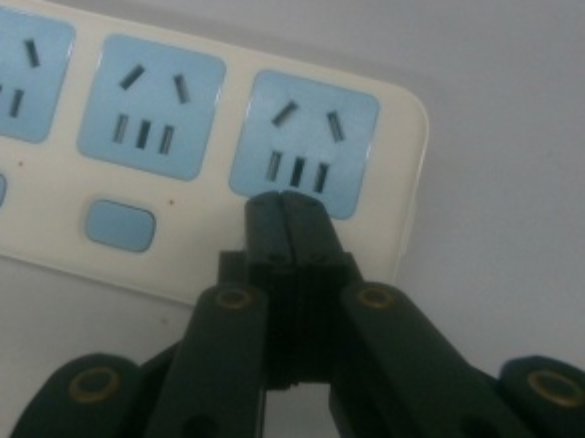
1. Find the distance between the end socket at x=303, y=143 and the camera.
around 11.4 cm
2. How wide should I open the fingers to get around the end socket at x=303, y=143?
around 3.4 cm
